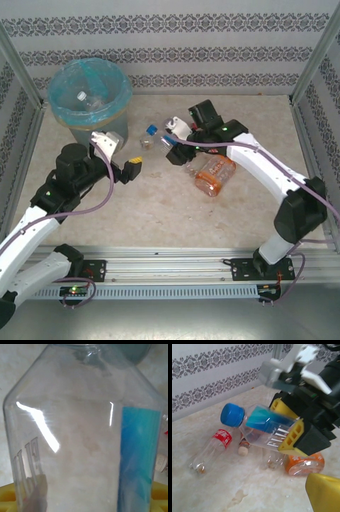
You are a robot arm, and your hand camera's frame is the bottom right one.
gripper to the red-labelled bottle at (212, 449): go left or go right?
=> left
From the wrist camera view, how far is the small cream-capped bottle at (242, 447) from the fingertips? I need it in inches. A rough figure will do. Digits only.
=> 14
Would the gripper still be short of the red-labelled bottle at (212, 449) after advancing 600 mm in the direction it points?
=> no
